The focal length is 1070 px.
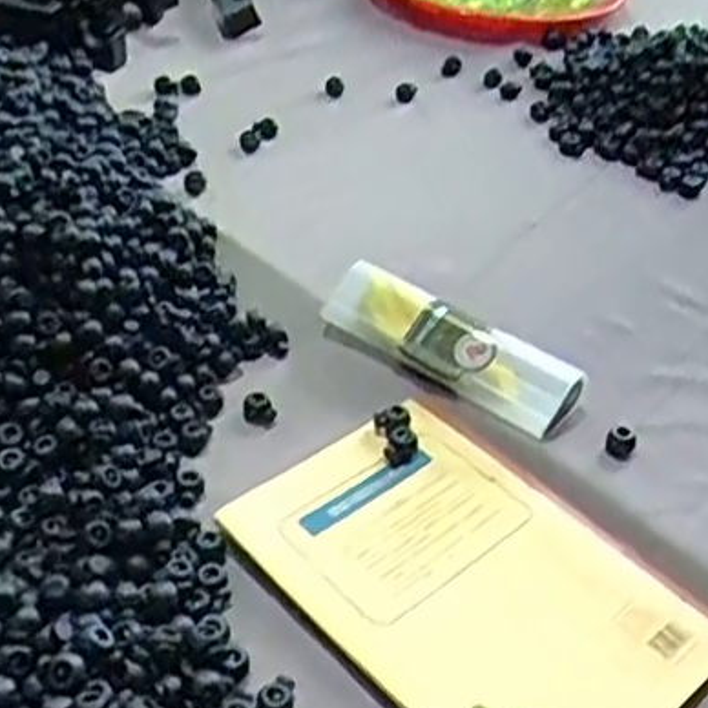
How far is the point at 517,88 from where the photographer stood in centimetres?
92.2

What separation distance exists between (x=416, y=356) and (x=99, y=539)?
207mm

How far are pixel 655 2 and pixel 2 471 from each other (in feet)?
3.336

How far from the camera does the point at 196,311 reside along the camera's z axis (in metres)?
0.631

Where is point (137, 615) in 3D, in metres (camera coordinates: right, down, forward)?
(-0.094, 0.113, 0.461)

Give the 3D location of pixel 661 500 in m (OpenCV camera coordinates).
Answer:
(0.158, 0.075, 0.550)

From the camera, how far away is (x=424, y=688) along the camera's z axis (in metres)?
0.451

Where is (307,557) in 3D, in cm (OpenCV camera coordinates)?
(-2.2, 9.6, 50.2)

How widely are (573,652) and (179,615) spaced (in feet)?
0.573

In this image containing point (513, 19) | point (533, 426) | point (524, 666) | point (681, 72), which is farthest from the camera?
point (513, 19)

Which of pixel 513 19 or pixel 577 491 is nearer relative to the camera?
pixel 577 491

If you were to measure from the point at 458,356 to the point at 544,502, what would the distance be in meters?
0.100

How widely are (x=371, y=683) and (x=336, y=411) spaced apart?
17.8 cm

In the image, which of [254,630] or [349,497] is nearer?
[254,630]

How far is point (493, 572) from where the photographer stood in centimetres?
50.1

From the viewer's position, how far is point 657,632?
1.576 feet

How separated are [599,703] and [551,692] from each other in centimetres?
2.0

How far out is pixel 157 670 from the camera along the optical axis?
44.1cm

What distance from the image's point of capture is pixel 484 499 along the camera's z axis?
534 millimetres

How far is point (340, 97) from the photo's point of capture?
0.894 meters

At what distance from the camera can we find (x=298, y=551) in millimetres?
503

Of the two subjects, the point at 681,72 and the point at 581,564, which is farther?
the point at 681,72

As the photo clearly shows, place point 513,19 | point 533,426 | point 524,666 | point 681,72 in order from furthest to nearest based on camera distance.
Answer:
1. point 513,19
2. point 681,72
3. point 533,426
4. point 524,666
